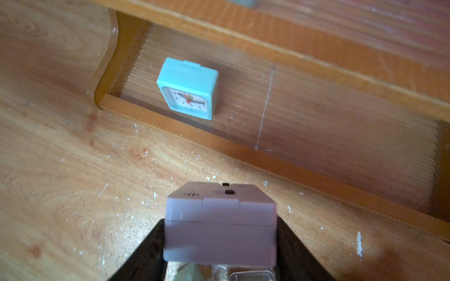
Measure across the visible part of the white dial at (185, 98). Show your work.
Physical size ≈ 4.4 cm
Edges: (171, 95), (207, 105)
Apparent size = √((207 − 171)² + (105 − 95)²) = 37 px
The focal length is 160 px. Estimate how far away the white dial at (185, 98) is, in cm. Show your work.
Distance from the camera = focal length × physical size / apparent size = 160 × 4.4 / 37 = 19.0 cm
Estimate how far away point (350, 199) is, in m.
0.194
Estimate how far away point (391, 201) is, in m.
0.215
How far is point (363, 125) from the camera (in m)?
0.236
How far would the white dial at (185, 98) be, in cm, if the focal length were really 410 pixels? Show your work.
Distance from the camera = focal length × physical size / apparent size = 410 × 4.4 / 37 = 48.8 cm
